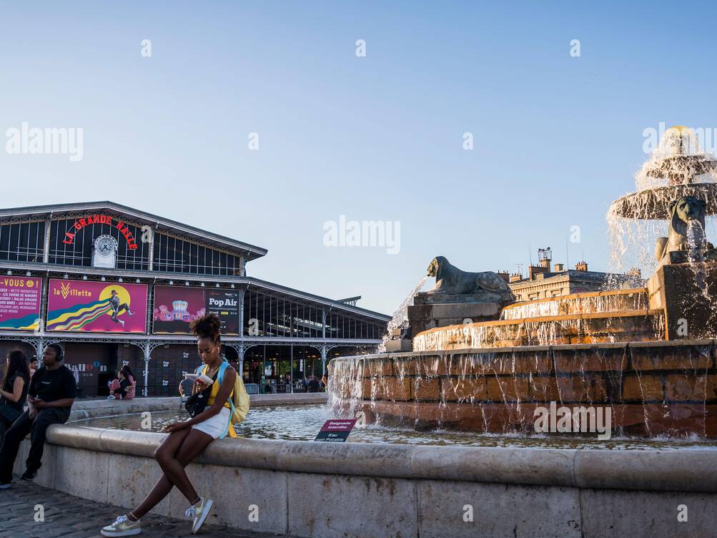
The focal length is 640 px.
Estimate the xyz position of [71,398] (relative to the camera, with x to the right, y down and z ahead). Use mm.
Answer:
(-3089, 1391, 6932)

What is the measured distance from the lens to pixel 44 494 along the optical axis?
242 inches

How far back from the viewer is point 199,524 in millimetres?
4501

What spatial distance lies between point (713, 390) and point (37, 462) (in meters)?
6.85

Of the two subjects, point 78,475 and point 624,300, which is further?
point 624,300

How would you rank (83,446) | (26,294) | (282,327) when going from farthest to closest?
(282,327)
(26,294)
(83,446)

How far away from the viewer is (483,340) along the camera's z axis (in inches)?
394

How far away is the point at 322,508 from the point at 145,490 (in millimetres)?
1770

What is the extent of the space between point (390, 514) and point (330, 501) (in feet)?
1.39

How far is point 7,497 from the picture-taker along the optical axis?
5985 mm

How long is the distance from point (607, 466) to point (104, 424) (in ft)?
28.2

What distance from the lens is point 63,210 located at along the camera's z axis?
36.5 m

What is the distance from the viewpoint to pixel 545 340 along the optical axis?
921 centimetres

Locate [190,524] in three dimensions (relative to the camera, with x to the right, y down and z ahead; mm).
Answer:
(-1249, 1897, 4783)

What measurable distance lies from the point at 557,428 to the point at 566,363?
72 centimetres

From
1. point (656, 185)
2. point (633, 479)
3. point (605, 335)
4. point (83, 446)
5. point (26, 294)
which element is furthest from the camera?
point (26, 294)

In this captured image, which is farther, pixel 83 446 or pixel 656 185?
pixel 656 185

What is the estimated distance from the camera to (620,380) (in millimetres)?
6734

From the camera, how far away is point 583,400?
6.90 meters

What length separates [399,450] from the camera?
13.4 ft

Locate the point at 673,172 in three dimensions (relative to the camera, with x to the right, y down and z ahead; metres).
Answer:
(7.63, -2.32, 15.47)

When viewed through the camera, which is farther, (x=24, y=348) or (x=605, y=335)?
(x=24, y=348)

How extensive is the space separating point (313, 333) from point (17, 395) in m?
36.7
